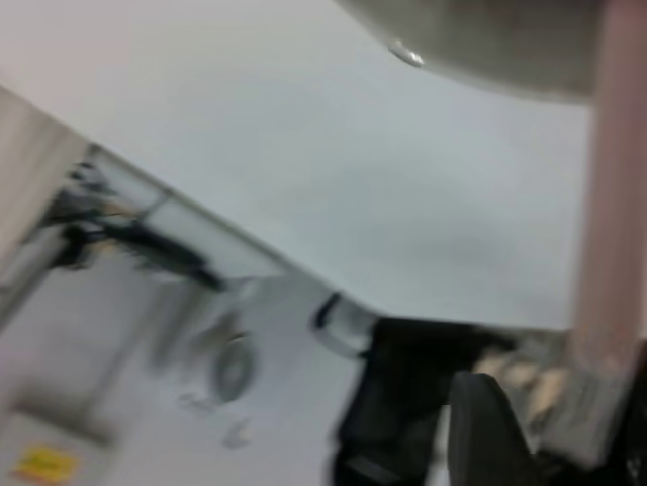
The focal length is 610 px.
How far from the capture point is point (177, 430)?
2.788m

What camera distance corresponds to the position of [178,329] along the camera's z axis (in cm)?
279.3

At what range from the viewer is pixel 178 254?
1.546 metres

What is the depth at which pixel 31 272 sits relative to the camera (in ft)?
4.902

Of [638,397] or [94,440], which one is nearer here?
[638,397]

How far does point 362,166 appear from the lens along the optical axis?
38.6cm

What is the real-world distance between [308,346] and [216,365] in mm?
544

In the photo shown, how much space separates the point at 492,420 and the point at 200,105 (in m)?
0.355

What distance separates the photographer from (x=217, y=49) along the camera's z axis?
33.6 centimetres

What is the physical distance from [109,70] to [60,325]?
2467mm

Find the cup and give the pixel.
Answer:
(475,35)

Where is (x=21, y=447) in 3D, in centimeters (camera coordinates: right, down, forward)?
(-123.6, 82.7, 258.7)

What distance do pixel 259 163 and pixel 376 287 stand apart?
0.222m

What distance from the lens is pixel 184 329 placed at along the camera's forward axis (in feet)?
8.786

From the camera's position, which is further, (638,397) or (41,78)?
(41,78)

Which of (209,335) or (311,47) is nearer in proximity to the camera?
(311,47)

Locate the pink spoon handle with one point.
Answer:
(612,203)

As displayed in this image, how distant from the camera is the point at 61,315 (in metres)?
2.666

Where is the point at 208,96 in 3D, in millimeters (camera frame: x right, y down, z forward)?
(-70, -98, 397)
